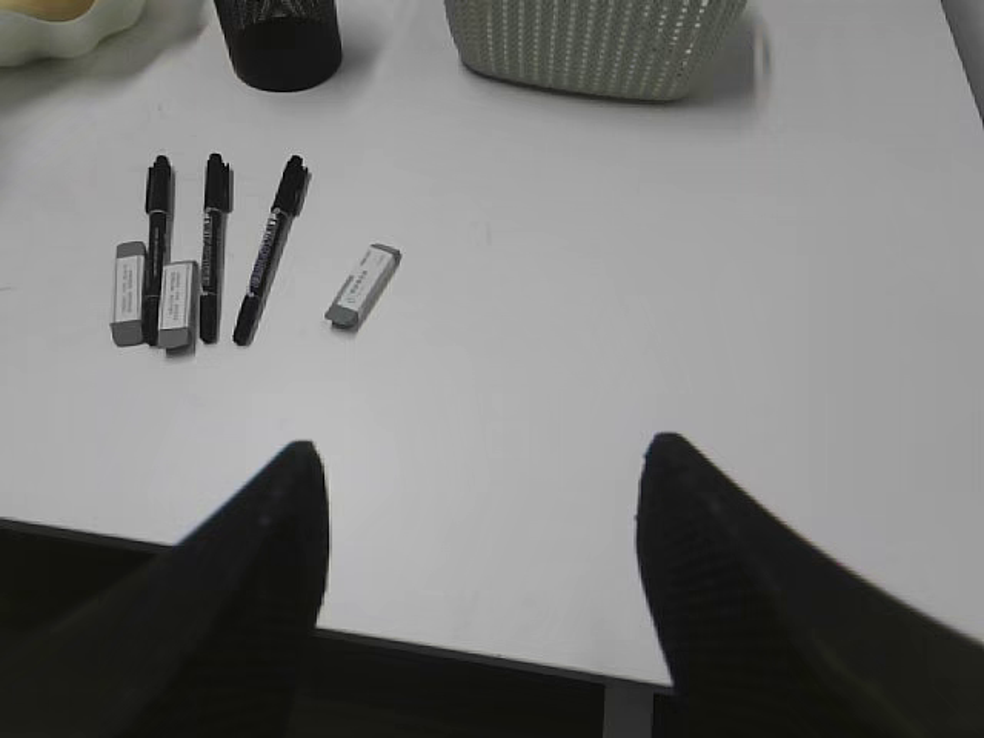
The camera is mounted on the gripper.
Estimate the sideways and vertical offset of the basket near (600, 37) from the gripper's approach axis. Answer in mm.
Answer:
Go 77 mm right and 50 mm up.
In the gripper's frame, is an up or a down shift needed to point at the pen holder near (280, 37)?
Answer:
Go up.
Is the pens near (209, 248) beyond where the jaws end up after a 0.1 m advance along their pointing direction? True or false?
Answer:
true
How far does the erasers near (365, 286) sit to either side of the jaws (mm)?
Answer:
Approximately 61 mm left.
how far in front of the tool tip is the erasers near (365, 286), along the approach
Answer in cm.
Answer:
It's 28.3 cm.
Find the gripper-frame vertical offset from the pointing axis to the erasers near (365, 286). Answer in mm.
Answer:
It's 68 mm down.
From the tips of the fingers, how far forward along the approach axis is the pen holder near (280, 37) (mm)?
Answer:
About 423 mm, forward only.
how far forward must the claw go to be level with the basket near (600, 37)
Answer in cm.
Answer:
That'd be 40.3 cm.
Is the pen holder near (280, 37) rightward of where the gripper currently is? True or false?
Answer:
false
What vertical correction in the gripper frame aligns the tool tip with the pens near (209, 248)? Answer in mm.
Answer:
Move the gripper 55 mm down.
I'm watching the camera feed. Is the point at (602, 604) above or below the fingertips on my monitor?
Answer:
In the picture, the point at (602, 604) is below the fingertips.
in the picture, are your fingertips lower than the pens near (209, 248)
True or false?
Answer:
True.
